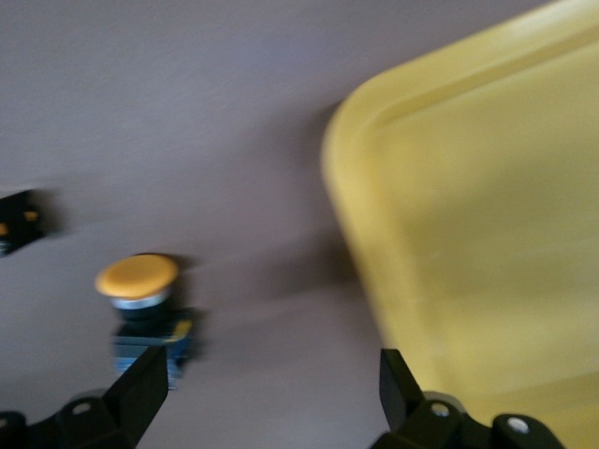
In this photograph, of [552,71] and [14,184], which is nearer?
[552,71]

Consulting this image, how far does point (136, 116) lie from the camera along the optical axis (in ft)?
0.635

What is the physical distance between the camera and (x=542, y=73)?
17.6 cm

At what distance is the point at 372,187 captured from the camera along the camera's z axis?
0.631 feet

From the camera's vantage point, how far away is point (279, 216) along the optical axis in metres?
0.208

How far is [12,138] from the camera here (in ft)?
0.661

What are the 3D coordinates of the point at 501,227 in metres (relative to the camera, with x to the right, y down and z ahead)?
(0.112, 0.001, 0.203)

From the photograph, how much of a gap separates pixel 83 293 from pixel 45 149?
93 millimetres

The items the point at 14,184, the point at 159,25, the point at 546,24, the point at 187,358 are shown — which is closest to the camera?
the point at 546,24

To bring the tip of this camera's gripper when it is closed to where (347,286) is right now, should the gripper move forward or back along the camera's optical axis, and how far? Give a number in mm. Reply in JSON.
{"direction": "forward", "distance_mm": 57}

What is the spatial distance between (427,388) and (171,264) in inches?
6.86

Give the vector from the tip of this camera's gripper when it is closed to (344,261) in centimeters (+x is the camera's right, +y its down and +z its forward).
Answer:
(3.6, -3.9, 5.1)

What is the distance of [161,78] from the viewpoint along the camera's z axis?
0.186 metres

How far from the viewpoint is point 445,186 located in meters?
0.197

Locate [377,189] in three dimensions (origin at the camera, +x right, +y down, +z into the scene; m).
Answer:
(0.041, -0.020, 0.195)

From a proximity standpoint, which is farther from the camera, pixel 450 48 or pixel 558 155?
pixel 558 155

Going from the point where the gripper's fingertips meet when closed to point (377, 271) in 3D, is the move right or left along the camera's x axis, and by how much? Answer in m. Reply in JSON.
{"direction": "right", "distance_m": 0.050}

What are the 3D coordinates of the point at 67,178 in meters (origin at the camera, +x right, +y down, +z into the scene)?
(-0.135, -0.028, 0.208)

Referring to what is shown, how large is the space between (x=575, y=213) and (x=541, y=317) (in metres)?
0.067

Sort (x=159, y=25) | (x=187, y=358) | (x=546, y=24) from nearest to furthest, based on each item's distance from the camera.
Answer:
(x=546, y=24), (x=159, y=25), (x=187, y=358)

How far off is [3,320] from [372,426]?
0.266m

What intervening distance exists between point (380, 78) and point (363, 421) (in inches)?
8.94

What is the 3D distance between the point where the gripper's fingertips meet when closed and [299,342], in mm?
76

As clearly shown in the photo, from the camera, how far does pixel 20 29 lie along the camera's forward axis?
0.598ft

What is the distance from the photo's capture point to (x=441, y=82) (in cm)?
16.5

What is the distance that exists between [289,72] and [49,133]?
13.8 cm

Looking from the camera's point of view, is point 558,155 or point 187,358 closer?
point 558,155
